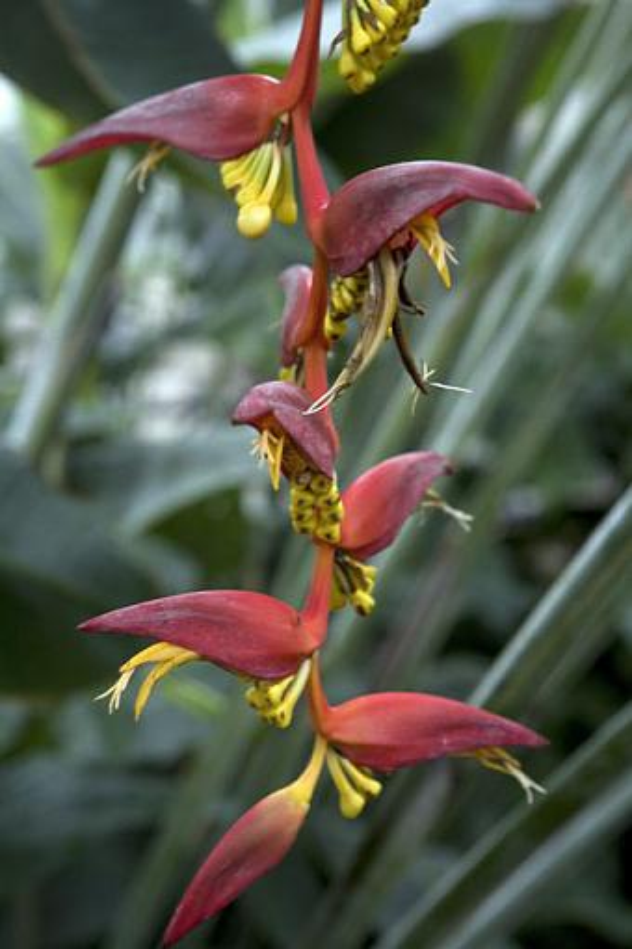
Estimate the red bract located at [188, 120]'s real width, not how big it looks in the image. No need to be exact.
around 0.03 metres
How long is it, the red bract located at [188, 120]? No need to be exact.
around 0.10 metres
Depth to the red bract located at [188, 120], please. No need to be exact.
around 0.88 metres
